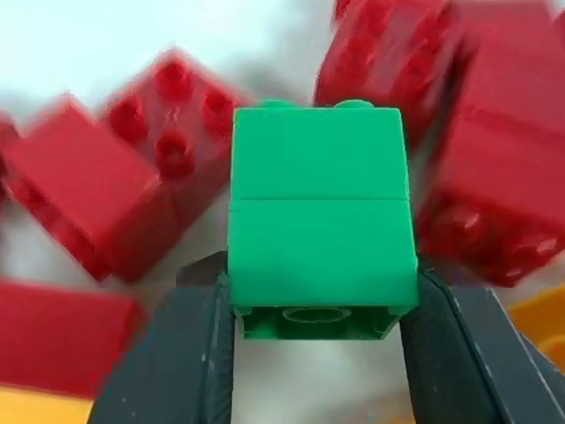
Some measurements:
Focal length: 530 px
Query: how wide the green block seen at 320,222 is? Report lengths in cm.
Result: 3.1 centimetres.
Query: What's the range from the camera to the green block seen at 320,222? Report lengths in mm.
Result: 88 millimetres.
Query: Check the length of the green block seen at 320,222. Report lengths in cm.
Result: 4.3 centimetres.
